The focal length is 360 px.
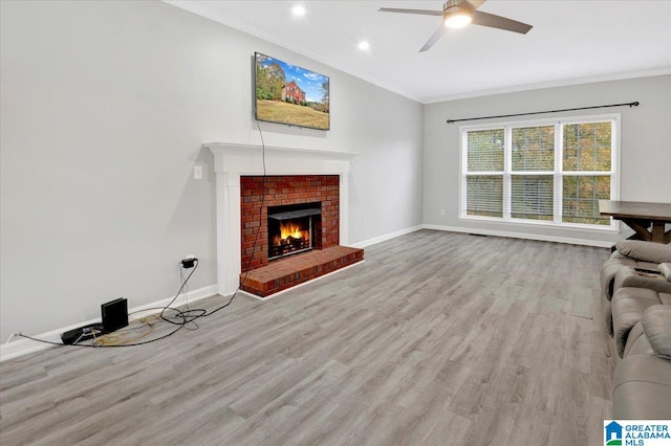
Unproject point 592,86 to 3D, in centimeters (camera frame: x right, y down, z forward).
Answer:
(412, -219, 572)

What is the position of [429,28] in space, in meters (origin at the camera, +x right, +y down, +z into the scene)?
(1.00, -2.07, 3.80)

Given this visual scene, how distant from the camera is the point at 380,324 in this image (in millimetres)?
2846

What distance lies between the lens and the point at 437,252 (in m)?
5.38

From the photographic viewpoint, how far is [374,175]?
600 centimetres

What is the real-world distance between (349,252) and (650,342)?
339 cm

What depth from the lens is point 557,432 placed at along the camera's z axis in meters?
1.61

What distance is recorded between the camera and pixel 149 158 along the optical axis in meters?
3.00

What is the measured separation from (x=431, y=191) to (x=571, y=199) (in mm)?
2495

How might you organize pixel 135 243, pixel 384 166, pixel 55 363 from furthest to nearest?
pixel 384 166 → pixel 135 243 → pixel 55 363

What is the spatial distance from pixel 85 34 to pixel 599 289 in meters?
5.07

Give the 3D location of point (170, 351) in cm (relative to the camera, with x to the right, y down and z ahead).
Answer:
(-112, 87, 243)

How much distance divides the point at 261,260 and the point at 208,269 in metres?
0.63

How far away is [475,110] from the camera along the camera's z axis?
269 inches

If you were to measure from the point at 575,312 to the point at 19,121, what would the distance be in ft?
14.5

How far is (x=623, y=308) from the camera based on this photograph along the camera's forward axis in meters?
1.97

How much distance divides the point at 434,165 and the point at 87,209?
248 inches

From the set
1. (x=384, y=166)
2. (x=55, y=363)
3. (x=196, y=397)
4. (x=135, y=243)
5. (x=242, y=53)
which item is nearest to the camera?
(x=196, y=397)

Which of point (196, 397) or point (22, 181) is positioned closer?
point (196, 397)

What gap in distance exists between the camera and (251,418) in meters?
1.75

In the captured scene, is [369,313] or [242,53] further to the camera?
[242,53]

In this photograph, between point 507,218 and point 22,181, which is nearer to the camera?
point 22,181

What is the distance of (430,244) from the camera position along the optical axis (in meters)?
6.01
